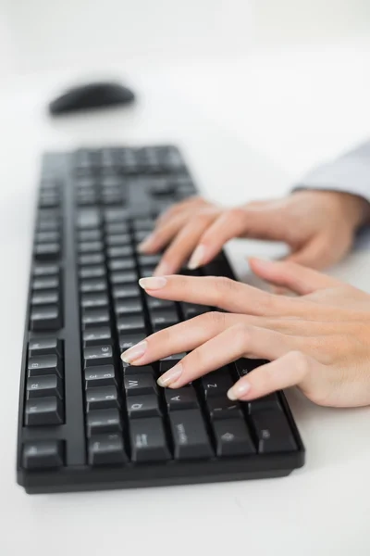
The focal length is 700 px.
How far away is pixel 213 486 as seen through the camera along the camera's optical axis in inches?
14.7

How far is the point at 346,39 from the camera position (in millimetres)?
1423

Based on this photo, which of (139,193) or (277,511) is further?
(139,193)

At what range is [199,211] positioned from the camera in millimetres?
644

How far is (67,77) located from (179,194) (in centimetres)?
59

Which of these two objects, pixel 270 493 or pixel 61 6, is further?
pixel 61 6

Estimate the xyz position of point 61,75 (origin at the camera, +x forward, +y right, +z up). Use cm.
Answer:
(120, -21, 35)

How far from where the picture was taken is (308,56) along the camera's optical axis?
4.08 ft

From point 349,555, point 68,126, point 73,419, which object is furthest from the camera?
point 68,126

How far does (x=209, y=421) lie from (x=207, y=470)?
29 mm

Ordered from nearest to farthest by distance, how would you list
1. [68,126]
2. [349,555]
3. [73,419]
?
[349,555], [73,419], [68,126]

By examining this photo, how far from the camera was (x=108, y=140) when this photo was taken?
924mm

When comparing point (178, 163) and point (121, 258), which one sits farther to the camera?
point (178, 163)

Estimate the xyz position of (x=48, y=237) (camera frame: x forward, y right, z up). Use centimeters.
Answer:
(62, -12, 4)

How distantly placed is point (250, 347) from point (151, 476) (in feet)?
0.33

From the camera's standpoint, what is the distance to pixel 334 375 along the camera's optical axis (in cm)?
42

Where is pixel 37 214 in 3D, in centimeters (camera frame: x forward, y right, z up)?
(66, -14, 6)

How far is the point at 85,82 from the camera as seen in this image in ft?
3.41

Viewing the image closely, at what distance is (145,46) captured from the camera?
1.54 meters

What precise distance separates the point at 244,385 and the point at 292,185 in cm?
41

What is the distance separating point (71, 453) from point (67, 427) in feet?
0.07

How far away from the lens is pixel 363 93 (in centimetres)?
106

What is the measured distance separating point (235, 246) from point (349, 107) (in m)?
0.48
